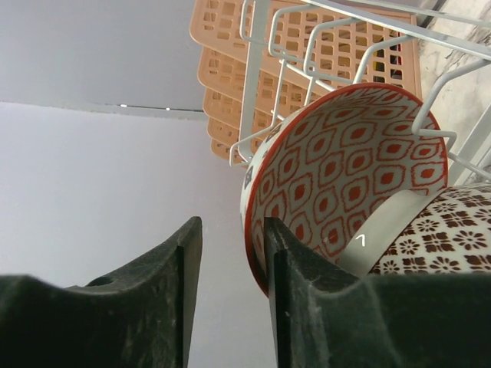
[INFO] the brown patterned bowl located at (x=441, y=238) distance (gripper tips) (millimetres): 88
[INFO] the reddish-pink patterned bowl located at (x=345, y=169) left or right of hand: right
